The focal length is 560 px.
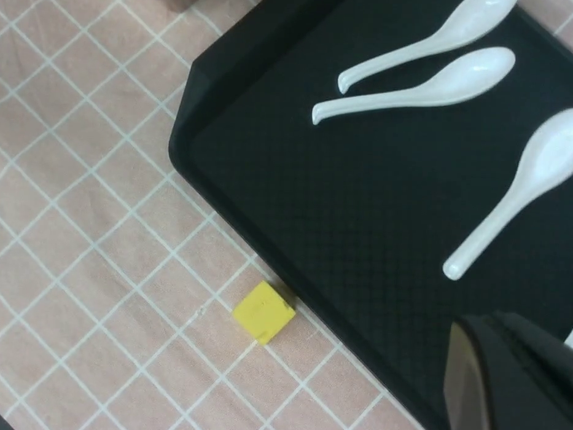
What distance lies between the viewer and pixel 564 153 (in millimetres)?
442

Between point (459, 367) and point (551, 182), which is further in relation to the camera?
point (551, 182)

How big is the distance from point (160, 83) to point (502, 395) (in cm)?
44.9

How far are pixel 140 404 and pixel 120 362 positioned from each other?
3.7cm

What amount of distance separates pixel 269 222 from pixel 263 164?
0.161ft

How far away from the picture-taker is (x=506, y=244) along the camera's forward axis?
45.3cm

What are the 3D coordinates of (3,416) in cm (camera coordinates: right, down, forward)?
(-22.1, 15.8, 42.9)

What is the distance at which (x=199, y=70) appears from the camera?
0.444 m

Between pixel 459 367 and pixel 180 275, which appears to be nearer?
pixel 459 367

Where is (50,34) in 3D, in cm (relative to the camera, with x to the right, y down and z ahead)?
(-21.3, -16.2, 50.0)

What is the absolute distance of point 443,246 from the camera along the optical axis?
0.452m

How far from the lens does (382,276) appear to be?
1.466 ft

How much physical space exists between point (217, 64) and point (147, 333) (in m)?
0.223

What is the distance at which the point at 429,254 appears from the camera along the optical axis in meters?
0.451

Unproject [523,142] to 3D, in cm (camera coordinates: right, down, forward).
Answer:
(19.5, -6.0, 47.1)

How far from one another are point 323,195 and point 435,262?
0.342 ft

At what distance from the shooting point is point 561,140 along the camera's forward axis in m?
0.441

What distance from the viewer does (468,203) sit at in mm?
460

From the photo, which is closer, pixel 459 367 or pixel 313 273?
pixel 459 367

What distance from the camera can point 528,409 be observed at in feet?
0.276

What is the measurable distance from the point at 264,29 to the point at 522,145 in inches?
9.20
